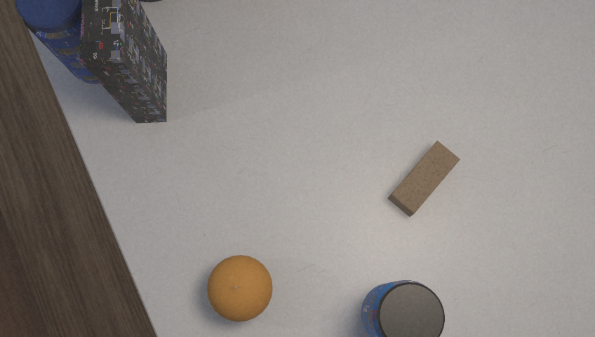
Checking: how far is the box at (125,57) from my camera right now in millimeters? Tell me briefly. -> I'd estimate 540 millimeters.
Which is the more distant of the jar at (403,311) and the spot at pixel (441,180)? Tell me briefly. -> Looks like the spot at pixel (441,180).
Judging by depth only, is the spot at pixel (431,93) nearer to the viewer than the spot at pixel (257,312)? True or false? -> false
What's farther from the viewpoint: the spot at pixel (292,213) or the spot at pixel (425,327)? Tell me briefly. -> The spot at pixel (292,213) is further.
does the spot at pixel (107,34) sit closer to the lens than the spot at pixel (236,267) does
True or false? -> true
